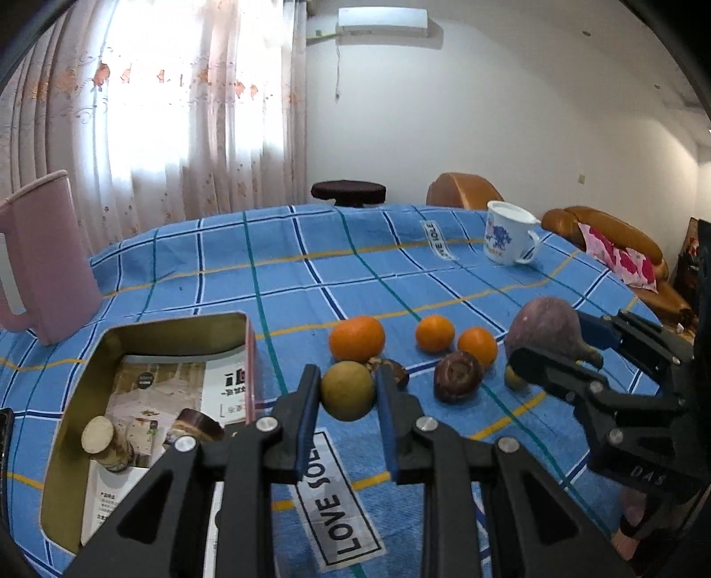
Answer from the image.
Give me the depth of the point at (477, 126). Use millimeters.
I'd say 1851 millimeters.
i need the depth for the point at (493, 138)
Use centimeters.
About 186.6 centimeters.
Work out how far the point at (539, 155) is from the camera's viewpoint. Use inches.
Estimated at 71.3 inches.
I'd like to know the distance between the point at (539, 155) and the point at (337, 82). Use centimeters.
About 201.5 centimeters, straight-line.
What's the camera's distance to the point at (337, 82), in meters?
It's about 1.862 meters away.
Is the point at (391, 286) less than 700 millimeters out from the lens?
Yes
